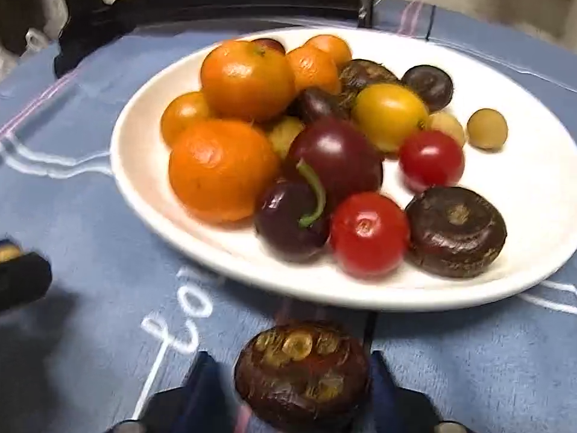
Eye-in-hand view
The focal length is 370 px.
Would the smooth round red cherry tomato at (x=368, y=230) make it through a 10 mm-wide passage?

No.

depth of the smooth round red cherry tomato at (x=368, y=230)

118 mm.

